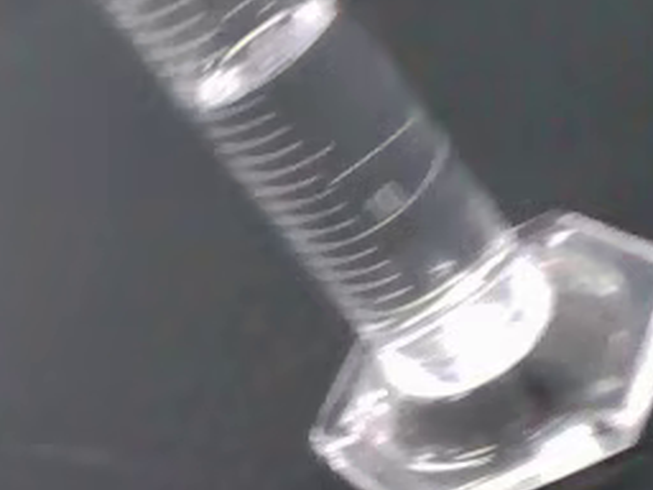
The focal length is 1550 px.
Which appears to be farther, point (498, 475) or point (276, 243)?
point (276, 243)

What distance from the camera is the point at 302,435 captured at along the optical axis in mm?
266

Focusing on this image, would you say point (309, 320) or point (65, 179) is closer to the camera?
point (309, 320)

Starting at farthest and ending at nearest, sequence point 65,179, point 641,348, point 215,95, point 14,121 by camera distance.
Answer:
point 14,121 > point 65,179 > point 641,348 > point 215,95

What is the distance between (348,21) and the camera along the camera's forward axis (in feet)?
0.70

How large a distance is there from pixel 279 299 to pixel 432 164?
0.282 feet

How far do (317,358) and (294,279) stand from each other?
28mm

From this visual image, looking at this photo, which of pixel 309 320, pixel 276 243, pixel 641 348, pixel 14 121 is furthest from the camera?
pixel 14 121

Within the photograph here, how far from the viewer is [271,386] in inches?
11.09

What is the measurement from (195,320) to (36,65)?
0.623 feet

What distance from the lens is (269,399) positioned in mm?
279

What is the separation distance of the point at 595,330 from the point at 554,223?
3.4 centimetres

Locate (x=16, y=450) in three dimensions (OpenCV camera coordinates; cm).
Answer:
(-6.4, 4.2, 31.5)

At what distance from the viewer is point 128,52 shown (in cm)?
44.0

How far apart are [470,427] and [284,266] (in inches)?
3.39

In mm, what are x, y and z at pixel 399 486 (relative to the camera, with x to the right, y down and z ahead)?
(11, 36, 237)

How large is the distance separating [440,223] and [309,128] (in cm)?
2.6

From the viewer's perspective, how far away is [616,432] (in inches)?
8.75

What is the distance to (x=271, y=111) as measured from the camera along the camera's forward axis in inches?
8.18

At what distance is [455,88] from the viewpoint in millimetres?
324

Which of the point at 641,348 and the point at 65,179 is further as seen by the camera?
the point at 65,179

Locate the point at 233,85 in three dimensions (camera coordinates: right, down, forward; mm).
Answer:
(-12, -21, 206)

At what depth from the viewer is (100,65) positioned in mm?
447
